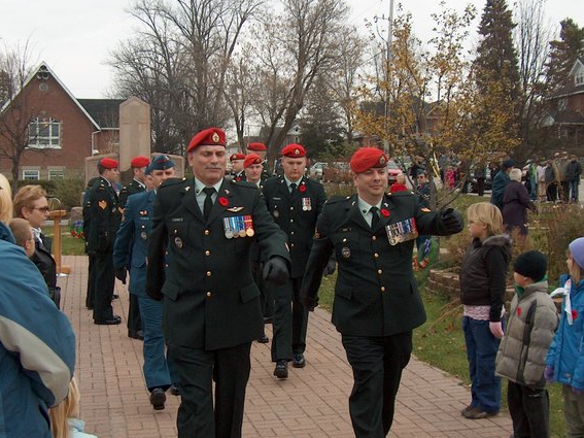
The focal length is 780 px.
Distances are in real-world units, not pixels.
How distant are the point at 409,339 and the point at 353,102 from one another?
44.9 feet

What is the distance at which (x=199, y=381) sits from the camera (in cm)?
472

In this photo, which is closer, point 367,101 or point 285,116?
point 367,101

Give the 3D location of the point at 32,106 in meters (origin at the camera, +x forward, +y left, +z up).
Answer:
(37.67, 12.54, 5.43)

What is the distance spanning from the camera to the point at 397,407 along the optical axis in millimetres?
6755

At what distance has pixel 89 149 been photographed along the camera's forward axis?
186 feet

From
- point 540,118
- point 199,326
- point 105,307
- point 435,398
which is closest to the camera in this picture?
point 199,326

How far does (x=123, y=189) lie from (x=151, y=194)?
346 centimetres

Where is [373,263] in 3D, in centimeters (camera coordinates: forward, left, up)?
(515, -54, -29)

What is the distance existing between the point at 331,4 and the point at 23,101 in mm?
23504

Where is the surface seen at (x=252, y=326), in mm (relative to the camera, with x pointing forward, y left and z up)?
(4899, 245, -670)

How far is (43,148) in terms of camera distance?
169 ft

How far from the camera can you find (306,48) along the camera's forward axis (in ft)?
165

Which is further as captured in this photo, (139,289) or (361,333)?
(139,289)

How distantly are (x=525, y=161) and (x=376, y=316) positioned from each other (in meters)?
28.9

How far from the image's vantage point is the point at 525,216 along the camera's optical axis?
45.7ft

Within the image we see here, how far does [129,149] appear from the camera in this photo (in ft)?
58.2

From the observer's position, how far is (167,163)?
24.8 ft

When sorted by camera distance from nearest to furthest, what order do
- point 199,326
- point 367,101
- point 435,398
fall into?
point 199,326
point 435,398
point 367,101

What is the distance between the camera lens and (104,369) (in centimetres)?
833

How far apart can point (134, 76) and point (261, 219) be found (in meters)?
51.6

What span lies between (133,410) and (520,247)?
6.00m

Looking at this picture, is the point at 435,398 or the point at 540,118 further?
the point at 540,118
